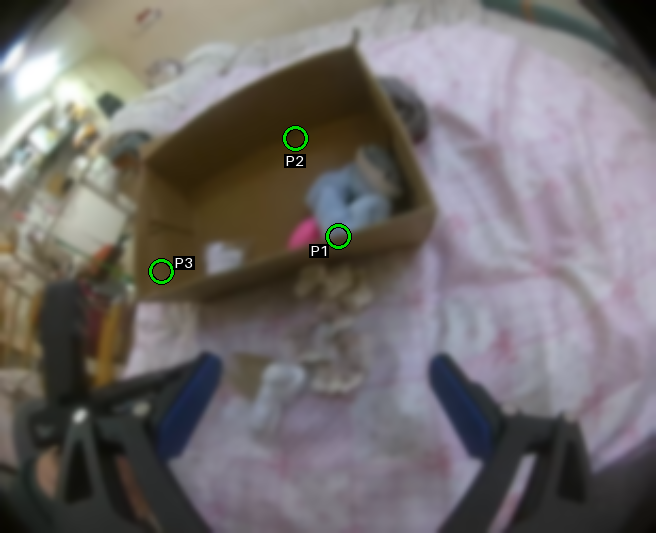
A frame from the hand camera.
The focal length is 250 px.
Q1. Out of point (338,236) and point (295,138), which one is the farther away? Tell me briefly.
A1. Given point (338,236) and point (295,138), the farther one from the lens is point (295,138).

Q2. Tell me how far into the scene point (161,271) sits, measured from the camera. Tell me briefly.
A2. Relative to the camera, point (161,271) sits at a depth of 25 cm.

